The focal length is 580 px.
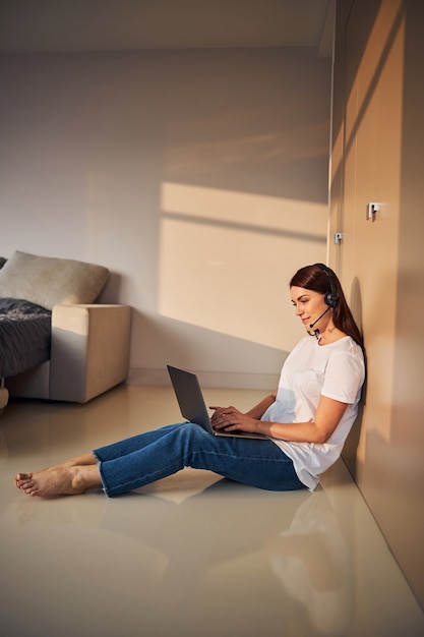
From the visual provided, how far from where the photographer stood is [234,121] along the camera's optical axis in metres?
4.45

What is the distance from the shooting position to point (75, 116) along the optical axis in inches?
180

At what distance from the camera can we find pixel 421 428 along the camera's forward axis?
1.26m

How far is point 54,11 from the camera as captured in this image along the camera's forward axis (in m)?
3.99

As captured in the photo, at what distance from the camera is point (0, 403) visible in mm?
3045

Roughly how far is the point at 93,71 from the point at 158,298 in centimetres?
184

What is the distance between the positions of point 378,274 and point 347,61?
1.34 meters

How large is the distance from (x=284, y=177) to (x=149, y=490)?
3.05 meters

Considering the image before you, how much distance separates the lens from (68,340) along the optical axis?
3459 millimetres

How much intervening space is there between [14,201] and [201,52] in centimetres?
186

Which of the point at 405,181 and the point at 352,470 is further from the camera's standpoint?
the point at 352,470

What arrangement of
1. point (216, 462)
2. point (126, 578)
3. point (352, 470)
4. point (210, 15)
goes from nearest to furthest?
1. point (126, 578)
2. point (216, 462)
3. point (352, 470)
4. point (210, 15)

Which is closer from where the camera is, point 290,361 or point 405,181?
point 405,181

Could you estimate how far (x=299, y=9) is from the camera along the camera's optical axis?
3844mm

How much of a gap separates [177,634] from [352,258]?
160 cm

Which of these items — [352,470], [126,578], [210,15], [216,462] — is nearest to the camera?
[126,578]

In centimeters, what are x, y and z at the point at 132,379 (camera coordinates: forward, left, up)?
(453, 62, -47)

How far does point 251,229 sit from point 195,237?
43 cm

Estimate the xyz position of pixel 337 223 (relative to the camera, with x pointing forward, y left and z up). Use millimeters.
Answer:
(2879, -616, 468)

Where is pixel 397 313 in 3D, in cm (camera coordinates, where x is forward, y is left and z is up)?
(153, -48, 1)

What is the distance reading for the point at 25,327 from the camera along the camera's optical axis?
324 cm

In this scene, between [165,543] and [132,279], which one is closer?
[165,543]

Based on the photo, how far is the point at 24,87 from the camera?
4602mm
